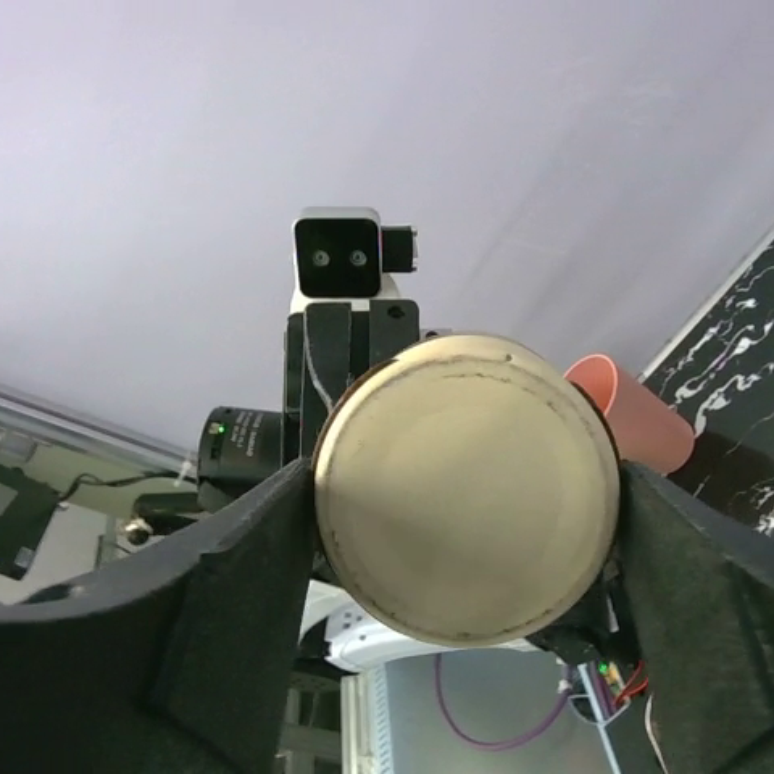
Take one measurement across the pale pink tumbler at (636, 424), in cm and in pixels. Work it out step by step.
Actual size ≈ 14.5 cm
Opposite edges: (570, 367), (683, 464)
Size in pixels = sqrt((683 - 570)^2 + (464 - 367)^2) = 149 px
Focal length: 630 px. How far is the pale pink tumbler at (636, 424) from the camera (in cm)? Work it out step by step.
Distance = focal length * actual size / size in pixels = 630 * 14.5 / 149 = 61.3 cm
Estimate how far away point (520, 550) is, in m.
0.14
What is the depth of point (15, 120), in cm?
52.8
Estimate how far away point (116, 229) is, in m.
0.59
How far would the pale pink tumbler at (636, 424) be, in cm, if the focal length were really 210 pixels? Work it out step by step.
Distance = focal length * actual size / size in pixels = 210 * 14.5 / 149 = 20.4 cm
